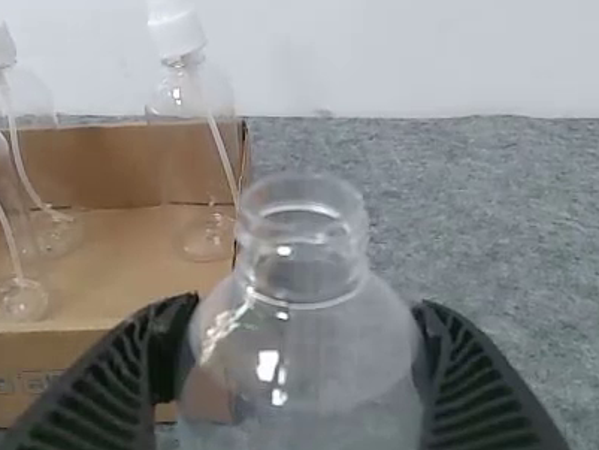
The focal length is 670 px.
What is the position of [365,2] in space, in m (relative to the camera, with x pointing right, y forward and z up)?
(0.043, 0.436, 0.147)

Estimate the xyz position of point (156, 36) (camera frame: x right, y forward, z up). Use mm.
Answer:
(-63, 291, 82)

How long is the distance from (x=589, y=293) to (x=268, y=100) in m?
0.259

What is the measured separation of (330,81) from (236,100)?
2.79 inches

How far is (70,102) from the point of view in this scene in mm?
500

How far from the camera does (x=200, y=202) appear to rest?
0.389m

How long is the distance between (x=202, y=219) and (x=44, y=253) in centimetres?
8.5

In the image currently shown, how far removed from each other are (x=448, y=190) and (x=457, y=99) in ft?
0.336

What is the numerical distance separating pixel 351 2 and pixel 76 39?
0.641 ft

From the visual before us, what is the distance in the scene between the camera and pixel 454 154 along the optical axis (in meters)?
0.429

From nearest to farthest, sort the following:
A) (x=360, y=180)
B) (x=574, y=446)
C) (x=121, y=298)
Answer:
(x=574, y=446) → (x=121, y=298) → (x=360, y=180)

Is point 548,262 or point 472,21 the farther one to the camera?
point 472,21

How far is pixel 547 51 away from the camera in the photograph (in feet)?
1.454

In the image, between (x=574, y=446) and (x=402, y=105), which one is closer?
(x=574, y=446)

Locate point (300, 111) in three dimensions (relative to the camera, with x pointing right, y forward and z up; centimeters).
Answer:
(0.1, 48.6, 8.3)

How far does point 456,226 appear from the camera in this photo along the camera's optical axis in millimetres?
369

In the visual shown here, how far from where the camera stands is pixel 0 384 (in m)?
0.255

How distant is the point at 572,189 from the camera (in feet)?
1.286

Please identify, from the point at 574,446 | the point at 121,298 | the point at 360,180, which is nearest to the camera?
the point at 574,446

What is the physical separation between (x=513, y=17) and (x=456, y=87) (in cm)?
5.9

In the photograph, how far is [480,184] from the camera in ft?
1.310

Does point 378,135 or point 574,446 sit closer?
point 574,446

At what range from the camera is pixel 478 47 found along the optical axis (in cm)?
44.7
